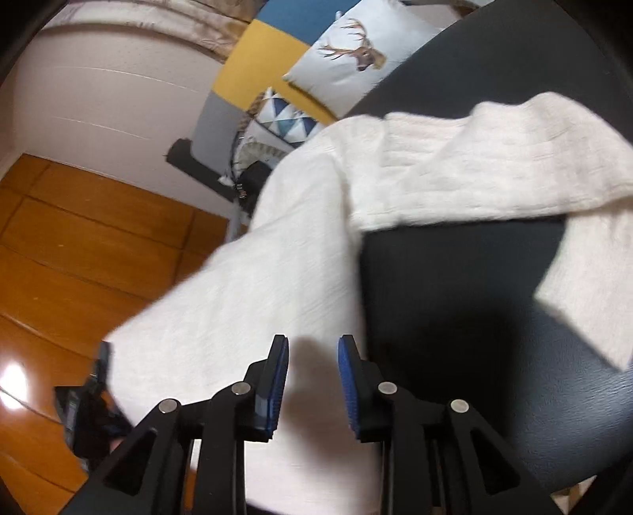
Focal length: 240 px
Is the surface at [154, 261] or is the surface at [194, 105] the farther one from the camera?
surface at [154, 261]

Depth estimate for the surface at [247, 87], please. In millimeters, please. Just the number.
717

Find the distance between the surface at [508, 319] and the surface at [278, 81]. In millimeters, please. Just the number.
980

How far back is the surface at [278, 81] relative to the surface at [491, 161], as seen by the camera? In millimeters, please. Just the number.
560

